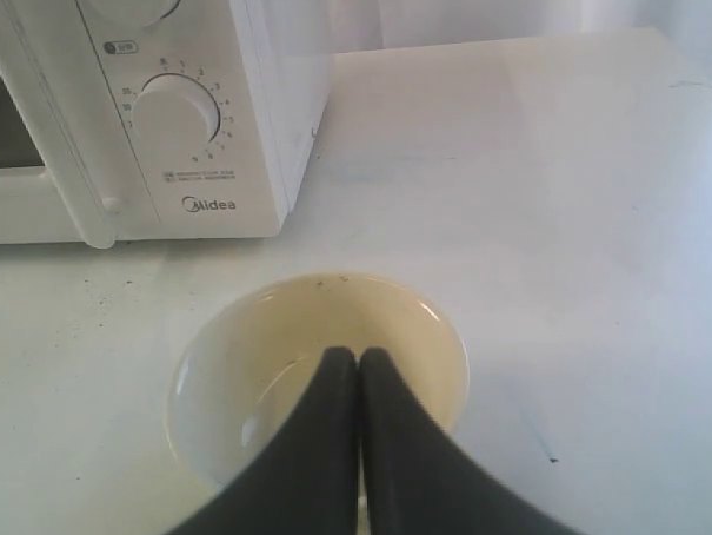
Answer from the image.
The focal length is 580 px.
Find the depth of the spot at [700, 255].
32.8 centimeters
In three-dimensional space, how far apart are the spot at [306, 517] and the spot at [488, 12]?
67.9 centimeters
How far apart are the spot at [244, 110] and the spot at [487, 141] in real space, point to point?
23.5 centimeters
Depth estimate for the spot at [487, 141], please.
45.4 centimeters
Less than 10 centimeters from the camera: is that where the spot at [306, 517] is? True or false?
True
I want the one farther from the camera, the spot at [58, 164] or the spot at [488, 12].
The spot at [488, 12]
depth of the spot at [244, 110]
28.2 centimeters
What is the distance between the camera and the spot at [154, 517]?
23.9 centimeters
